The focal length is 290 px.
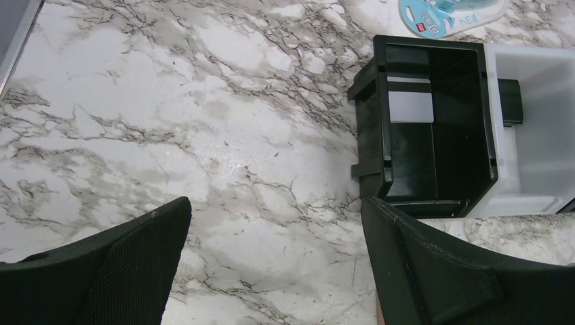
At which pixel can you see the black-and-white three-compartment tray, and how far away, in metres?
[371,128], 0.301 metres

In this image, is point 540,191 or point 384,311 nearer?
point 384,311

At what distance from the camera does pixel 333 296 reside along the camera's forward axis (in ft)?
1.048

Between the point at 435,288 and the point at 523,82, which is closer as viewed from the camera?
the point at 435,288

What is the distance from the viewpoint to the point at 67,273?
65 mm

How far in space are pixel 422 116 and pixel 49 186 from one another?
0.408 metres

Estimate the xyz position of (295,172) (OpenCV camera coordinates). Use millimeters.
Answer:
(6, 8, 327)

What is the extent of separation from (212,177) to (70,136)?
0.477ft

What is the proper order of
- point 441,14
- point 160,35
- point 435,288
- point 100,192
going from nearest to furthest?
1. point 435,288
2. point 100,192
3. point 160,35
4. point 441,14

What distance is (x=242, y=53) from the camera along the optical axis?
331 millimetres

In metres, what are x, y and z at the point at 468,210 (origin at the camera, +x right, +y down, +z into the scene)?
(0.189, 0.047, 0.309)

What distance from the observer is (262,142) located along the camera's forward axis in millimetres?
324

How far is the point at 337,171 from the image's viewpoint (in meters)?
0.335

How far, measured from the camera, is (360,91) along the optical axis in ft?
1.016

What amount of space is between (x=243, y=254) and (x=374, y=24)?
0.317 metres

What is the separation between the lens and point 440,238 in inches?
3.53

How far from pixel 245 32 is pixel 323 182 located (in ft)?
0.635

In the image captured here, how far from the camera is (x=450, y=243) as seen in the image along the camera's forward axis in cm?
8.5
